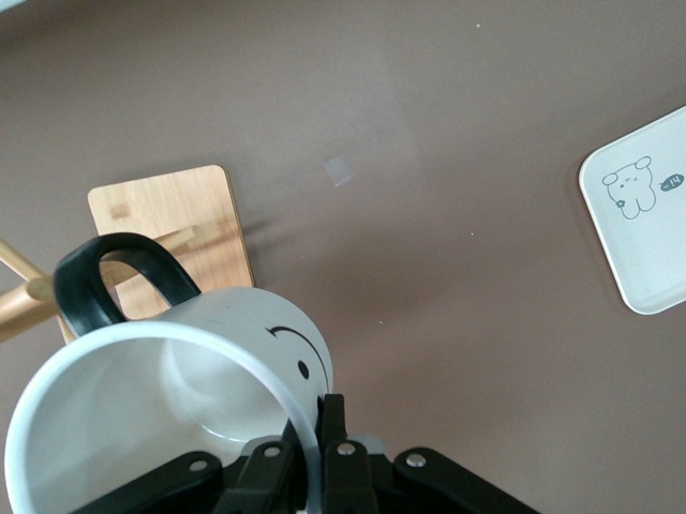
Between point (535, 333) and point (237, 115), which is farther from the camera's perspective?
point (535, 333)

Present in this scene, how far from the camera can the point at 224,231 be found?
0.48 m

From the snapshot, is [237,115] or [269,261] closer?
[237,115]

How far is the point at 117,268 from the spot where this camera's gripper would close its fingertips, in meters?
0.16

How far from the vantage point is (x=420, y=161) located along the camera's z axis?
1.554ft

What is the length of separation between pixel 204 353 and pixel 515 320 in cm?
42.1

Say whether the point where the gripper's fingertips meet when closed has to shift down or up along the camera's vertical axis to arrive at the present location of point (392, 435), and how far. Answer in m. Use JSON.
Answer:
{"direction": "down", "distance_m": 0.166}

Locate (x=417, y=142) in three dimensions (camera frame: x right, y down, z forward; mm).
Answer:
(80, -135, 469)

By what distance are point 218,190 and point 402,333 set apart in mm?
278

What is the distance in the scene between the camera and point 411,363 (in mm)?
524

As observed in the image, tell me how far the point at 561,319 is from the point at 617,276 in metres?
0.08

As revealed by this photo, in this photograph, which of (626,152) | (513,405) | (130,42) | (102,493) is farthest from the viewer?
(513,405)

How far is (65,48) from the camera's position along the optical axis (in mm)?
444

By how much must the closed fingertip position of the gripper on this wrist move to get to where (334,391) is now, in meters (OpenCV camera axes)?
(-0.004, 0.104, 0.367)

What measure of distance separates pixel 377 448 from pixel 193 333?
68 millimetres

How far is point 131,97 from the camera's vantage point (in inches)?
17.91

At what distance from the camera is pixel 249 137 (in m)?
0.47

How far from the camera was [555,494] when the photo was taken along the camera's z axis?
1.863ft

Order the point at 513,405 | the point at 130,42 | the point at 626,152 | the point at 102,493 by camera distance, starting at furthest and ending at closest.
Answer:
the point at 513,405 → the point at 626,152 → the point at 130,42 → the point at 102,493

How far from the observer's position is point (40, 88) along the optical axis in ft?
1.48

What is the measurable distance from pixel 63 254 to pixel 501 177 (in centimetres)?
52.2

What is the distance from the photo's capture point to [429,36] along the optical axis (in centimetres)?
44.7

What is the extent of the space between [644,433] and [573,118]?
424mm

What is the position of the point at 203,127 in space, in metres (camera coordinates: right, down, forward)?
(-0.160, -0.150, 0.462)

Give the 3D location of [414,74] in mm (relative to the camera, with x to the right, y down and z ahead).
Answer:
(75, -206, 454)

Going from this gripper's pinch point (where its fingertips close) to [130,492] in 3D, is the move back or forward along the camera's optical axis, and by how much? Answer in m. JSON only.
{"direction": "back", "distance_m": 0.065}

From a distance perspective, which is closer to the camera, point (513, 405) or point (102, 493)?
point (102, 493)
